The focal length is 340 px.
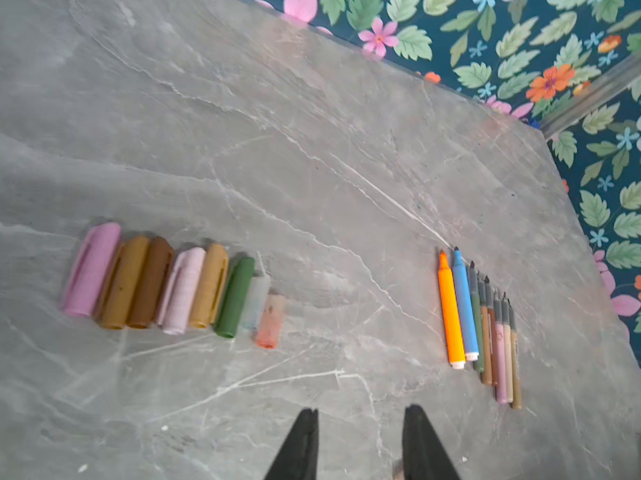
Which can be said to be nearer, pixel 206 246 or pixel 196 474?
pixel 196 474

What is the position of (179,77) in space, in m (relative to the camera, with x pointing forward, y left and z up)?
(0.327, 0.125, 0.138)

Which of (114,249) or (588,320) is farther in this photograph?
(588,320)

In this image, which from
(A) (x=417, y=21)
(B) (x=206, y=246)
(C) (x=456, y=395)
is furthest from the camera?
(A) (x=417, y=21)

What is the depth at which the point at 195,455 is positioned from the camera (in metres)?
0.230

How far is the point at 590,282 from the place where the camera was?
1.794 ft

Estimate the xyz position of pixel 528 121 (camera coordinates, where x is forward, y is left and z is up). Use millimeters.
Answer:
(711, -468, 251)

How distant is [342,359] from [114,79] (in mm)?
285

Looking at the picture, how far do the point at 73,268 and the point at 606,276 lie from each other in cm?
82.0

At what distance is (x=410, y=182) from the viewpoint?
1.381ft

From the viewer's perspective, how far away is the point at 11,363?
212 millimetres

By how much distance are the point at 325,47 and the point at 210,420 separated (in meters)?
0.406

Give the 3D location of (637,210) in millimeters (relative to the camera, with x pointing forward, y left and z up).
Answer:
(574, -601, 52)

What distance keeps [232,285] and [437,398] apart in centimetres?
21.7

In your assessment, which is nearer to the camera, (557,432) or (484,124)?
(557,432)

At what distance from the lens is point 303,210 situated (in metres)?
0.334

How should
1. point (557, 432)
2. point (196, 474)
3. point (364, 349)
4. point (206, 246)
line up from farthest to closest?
point (557, 432)
point (364, 349)
point (206, 246)
point (196, 474)

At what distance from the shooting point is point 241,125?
0.338 metres

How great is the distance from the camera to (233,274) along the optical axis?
27.3cm

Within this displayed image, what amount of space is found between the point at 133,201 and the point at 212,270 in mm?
75

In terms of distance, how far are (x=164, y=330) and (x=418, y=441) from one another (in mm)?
199

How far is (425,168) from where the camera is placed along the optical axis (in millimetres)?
444

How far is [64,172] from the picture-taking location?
10.20 inches
